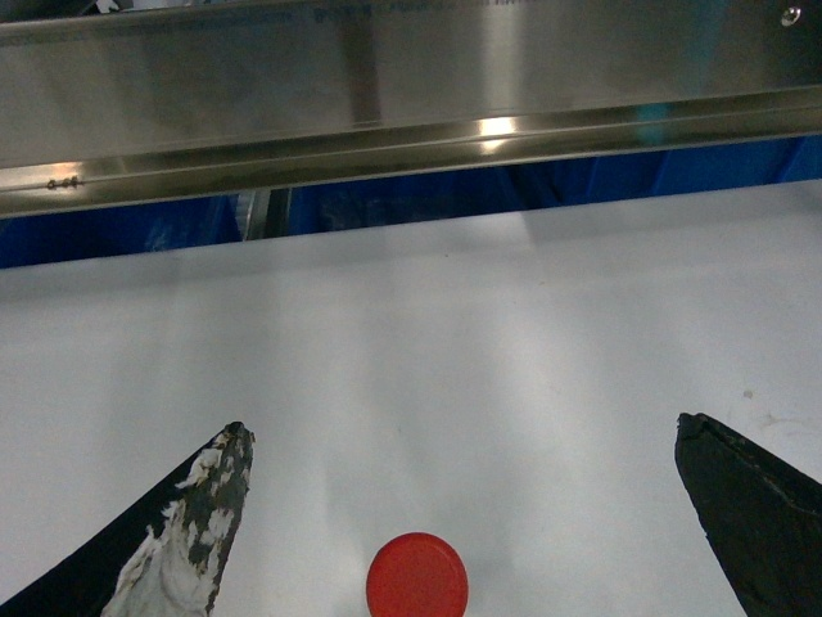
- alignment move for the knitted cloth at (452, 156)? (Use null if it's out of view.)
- null
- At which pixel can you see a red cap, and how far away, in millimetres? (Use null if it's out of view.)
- (418, 580), 189 millimeters
